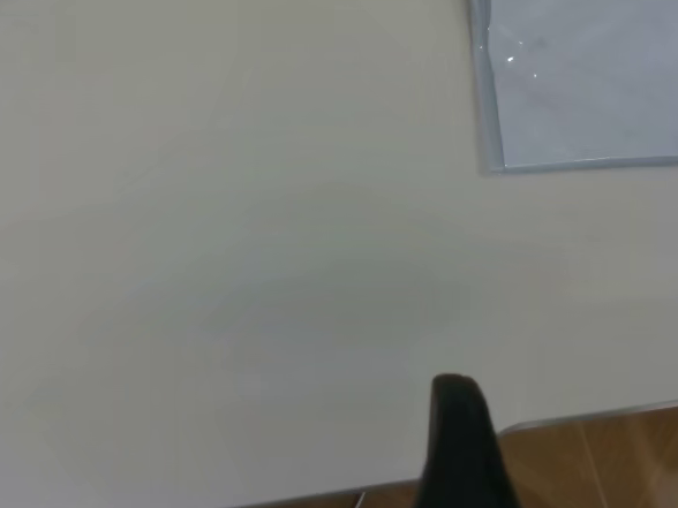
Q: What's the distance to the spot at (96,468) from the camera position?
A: Around 454mm
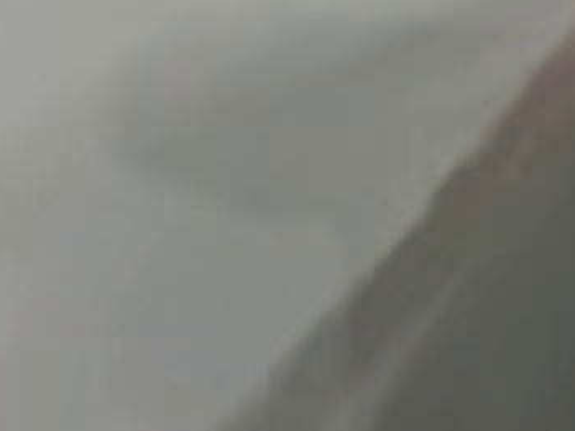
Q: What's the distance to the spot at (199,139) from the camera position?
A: Around 167mm
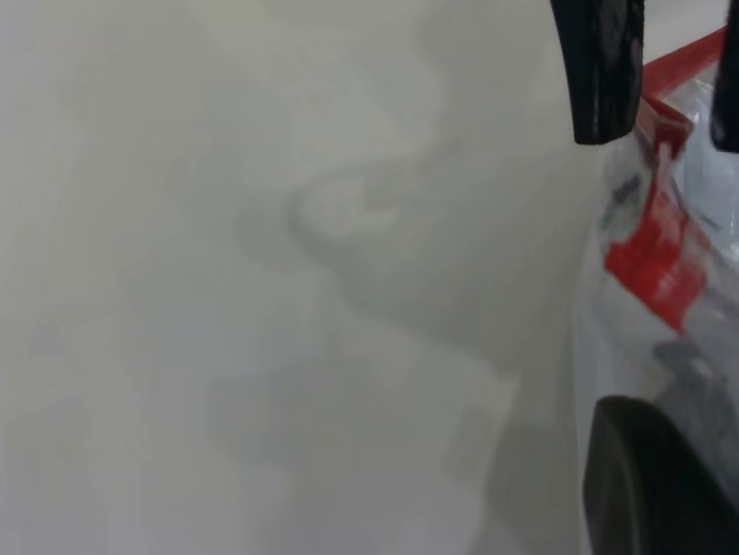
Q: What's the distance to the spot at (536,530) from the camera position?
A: Around 261mm
